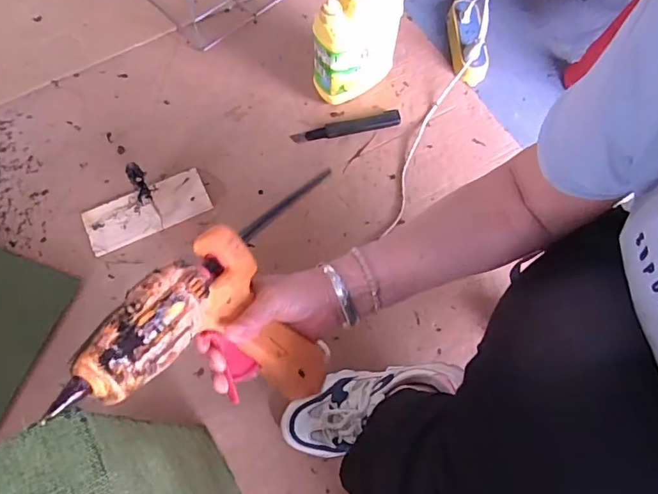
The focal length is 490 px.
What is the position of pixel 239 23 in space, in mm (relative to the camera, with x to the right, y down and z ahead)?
(-177, -439, 957)

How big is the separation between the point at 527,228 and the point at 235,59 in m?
0.704

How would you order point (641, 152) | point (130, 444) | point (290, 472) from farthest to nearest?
point (290, 472), point (130, 444), point (641, 152)

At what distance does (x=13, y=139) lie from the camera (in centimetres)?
85.6

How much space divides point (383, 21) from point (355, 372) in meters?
0.534

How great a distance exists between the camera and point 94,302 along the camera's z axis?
2.485 ft

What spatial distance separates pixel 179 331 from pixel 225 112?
0.635 meters

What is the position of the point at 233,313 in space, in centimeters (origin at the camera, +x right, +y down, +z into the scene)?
(-7.3, 5.0, 37.7)

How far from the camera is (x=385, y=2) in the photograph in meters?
0.740

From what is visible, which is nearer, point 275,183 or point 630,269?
point 630,269

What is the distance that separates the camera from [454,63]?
3.058ft

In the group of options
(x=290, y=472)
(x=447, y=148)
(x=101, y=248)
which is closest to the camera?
(x=290, y=472)

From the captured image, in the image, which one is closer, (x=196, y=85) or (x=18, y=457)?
(x=18, y=457)

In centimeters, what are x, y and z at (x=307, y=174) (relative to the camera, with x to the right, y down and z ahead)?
(-3.8, -12.5, 84.3)

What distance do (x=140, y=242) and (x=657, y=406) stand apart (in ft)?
2.293

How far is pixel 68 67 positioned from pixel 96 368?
0.813 meters

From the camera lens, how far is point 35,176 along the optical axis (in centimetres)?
83.0

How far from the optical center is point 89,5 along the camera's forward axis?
0.952m

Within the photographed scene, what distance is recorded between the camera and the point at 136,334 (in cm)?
31.6

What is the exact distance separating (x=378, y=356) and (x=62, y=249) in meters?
0.523

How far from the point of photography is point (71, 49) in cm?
91.8

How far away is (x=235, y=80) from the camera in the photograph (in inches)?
36.22

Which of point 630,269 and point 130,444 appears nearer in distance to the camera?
point 630,269
